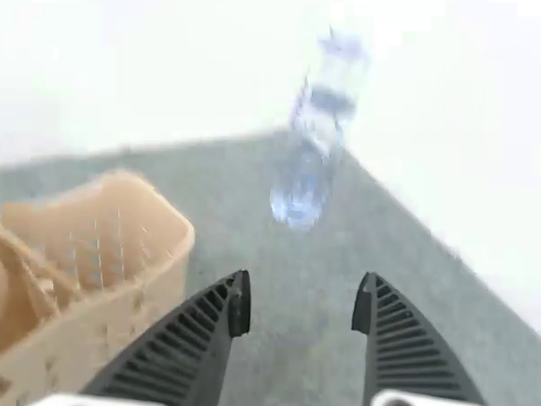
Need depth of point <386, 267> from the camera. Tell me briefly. About 452 millimetres from the camera.
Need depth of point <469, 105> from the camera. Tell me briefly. About 479 millimetres from the camera.
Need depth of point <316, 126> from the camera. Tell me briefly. About 441 millimetres from the camera.
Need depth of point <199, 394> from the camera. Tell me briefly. About 85 millimetres from the camera.
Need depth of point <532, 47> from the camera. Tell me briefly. About 410 millimetres from the camera.
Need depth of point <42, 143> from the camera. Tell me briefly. About 499 millimetres from the camera.
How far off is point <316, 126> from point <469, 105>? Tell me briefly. Roughly 194 millimetres.
